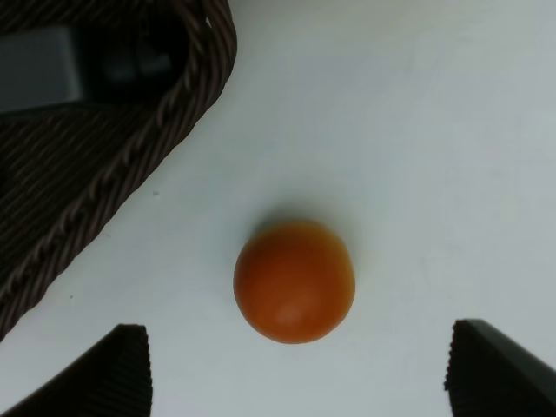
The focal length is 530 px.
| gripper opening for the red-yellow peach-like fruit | 6.5 centimeters |
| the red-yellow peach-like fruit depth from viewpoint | 26.8 centimeters |
